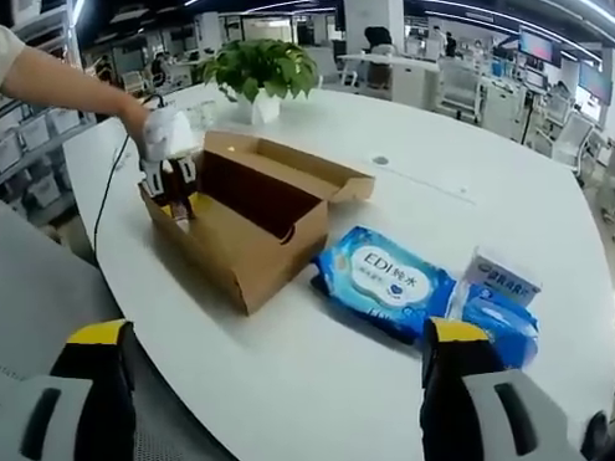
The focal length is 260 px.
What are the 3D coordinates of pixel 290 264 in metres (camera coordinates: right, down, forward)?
(-0.021, 0.042, 0.326)

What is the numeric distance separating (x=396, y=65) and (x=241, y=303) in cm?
327.4

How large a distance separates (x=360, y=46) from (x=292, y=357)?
583.6cm

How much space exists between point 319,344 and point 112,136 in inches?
49.50

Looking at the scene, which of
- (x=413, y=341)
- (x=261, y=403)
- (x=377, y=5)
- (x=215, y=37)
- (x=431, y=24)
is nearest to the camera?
(x=261, y=403)

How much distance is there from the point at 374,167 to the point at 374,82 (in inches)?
159.38

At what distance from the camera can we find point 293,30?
4755mm

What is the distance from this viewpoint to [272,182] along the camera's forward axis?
1.260 feet

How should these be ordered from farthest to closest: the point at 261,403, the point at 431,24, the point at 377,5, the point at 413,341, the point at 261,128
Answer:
1. the point at 431,24
2. the point at 377,5
3. the point at 261,128
4. the point at 413,341
5. the point at 261,403

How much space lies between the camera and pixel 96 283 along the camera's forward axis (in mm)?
308

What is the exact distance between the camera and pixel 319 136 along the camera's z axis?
720 millimetres

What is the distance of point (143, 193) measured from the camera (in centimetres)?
37.8

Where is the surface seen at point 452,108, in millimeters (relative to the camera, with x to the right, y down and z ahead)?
(1732, -1343, 2457)

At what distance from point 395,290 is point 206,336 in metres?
0.232

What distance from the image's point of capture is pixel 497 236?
1.301 ft

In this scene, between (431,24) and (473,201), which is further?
(431,24)

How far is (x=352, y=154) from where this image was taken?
626 mm

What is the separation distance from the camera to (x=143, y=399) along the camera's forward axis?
201 millimetres

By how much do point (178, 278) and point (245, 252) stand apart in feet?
0.360

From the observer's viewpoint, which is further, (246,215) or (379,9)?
(379,9)

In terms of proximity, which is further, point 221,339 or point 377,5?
point 377,5

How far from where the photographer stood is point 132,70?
4248 mm

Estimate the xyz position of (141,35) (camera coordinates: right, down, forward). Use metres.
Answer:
(-3.788, -4.577, 3.918)
